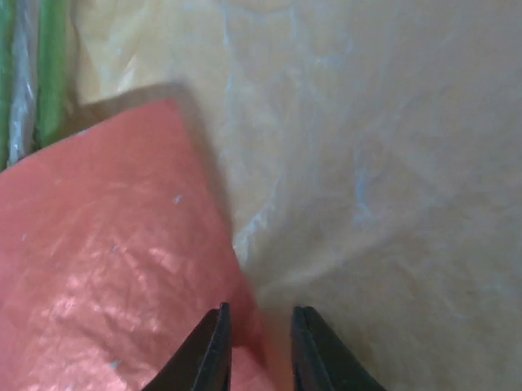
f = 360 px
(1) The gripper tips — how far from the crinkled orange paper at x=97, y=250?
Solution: ~5.0 centimeters
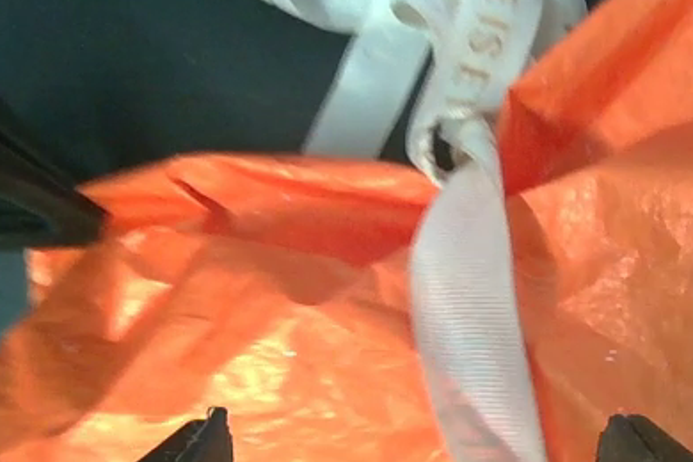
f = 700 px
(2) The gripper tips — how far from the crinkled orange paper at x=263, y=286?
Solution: ~7.3 centimeters
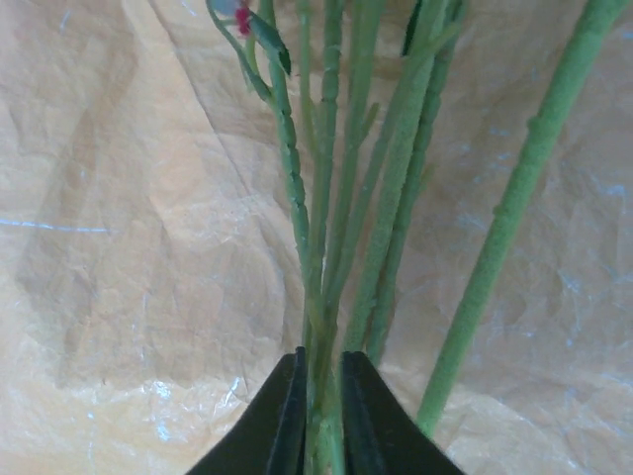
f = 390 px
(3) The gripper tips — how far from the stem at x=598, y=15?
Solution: ~13.1 centimeters
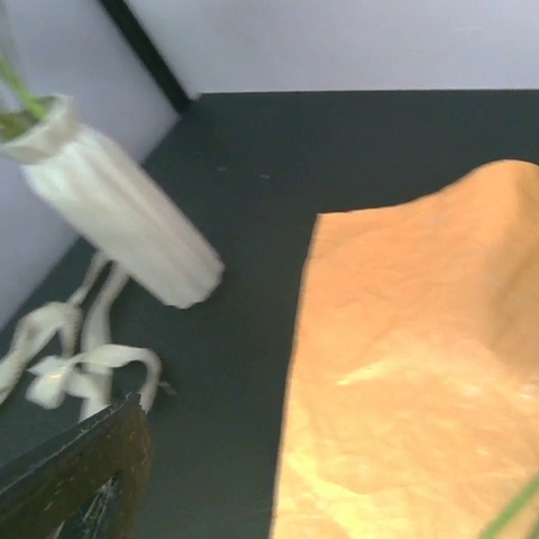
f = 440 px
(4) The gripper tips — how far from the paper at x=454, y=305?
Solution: ~29.8 centimeters
